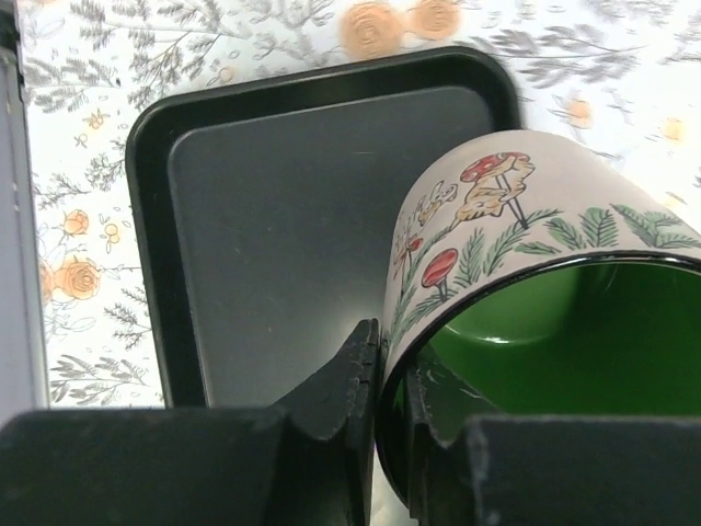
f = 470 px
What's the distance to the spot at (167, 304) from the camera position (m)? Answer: About 0.310 m
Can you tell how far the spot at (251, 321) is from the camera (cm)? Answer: About 32.0 cm
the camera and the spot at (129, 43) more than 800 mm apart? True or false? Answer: False
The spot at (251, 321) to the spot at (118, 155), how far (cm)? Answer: About 14.3 cm
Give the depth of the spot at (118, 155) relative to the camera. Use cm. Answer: About 33.1 cm
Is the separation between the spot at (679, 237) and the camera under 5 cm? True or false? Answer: False
